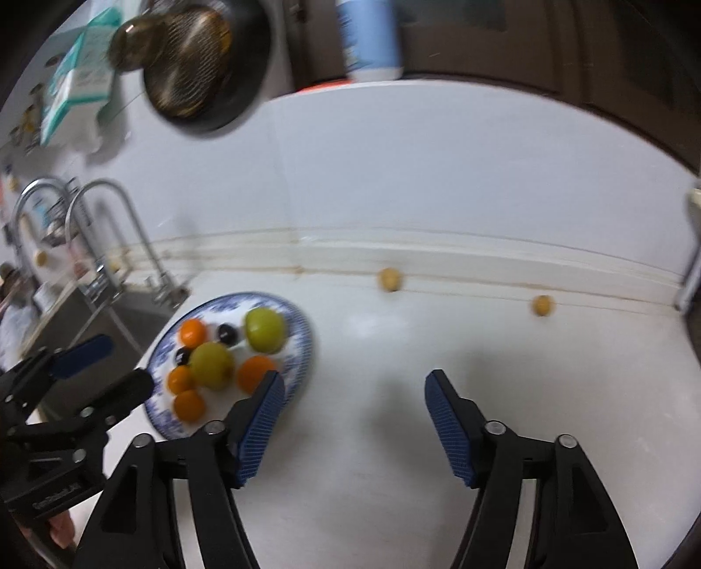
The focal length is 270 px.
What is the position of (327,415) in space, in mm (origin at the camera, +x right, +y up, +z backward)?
(-23, -100, -222)

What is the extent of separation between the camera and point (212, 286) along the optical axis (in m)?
0.397

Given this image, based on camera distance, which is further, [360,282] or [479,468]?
[360,282]

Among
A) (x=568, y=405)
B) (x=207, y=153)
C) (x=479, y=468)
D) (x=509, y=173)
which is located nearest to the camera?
(x=479, y=468)

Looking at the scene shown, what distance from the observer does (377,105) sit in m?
0.231

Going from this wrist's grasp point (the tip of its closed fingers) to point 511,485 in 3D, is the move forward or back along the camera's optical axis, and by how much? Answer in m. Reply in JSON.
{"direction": "back", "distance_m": 0.081}

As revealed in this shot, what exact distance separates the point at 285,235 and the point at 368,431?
0.285m

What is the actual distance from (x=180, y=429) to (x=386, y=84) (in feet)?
1.323

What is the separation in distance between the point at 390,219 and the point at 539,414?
0.275 metres

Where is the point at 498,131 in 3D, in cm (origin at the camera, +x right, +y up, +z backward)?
(15.2, 17.9, -21.5)

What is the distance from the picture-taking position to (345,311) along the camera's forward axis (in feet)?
1.047

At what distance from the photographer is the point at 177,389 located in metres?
0.226

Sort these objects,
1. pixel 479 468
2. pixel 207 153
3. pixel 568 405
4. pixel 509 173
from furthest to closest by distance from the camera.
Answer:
pixel 207 153 > pixel 509 173 > pixel 568 405 > pixel 479 468

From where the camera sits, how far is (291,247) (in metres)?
0.370

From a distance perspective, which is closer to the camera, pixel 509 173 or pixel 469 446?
pixel 469 446

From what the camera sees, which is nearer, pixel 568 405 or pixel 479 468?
pixel 479 468

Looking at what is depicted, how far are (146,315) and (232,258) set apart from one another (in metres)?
0.206

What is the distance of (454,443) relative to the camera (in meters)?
0.078

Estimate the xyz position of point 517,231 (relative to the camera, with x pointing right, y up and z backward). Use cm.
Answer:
(20.3, 8.6, -28.6)

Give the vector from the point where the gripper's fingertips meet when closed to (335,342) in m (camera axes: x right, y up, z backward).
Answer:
(-0.021, -0.008, -0.155)

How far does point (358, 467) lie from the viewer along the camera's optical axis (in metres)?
0.184

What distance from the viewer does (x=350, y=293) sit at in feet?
1.126

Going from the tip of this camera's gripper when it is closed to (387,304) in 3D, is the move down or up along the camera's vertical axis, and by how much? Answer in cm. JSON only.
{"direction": "up", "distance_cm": 3.1}

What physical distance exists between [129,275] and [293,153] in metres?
0.529

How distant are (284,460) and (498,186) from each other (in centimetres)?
35.1

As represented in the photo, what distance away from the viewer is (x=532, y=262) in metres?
0.291

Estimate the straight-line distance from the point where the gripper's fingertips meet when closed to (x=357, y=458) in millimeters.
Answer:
108
